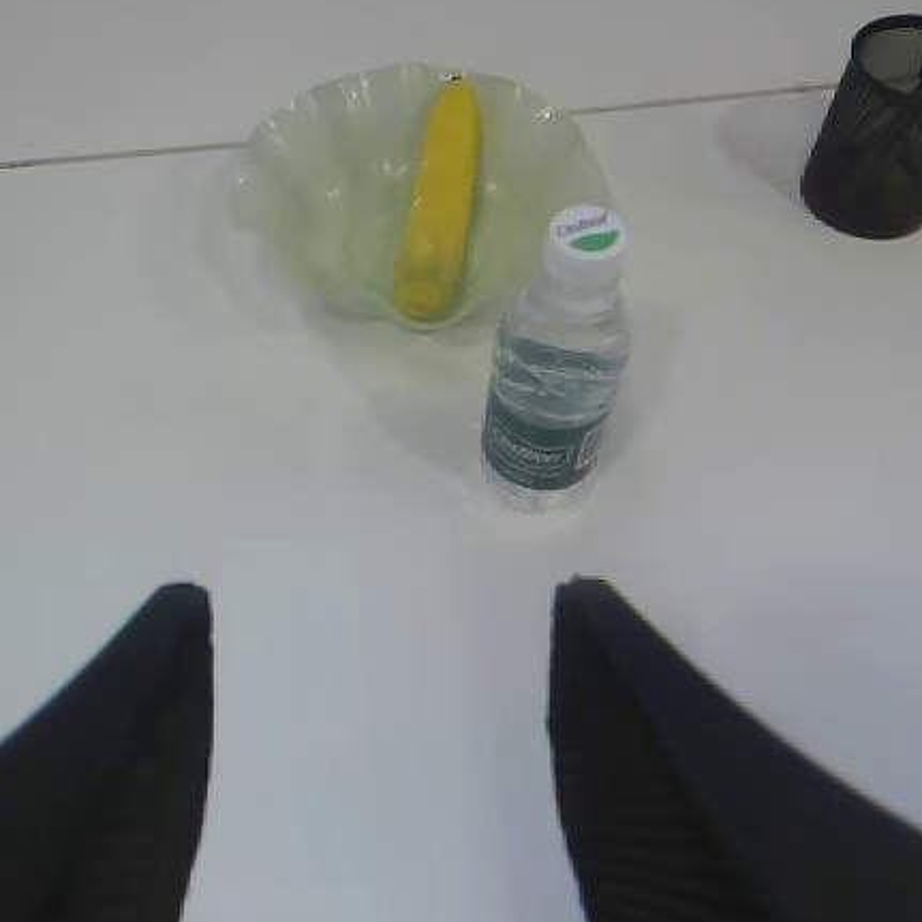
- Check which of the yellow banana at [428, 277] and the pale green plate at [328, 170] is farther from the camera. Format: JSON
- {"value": "pale green plate"}
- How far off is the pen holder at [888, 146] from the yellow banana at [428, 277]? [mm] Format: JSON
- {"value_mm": 282}
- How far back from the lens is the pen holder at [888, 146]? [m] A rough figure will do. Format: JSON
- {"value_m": 0.60}
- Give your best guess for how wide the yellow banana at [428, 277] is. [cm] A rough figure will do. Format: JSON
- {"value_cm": 4}
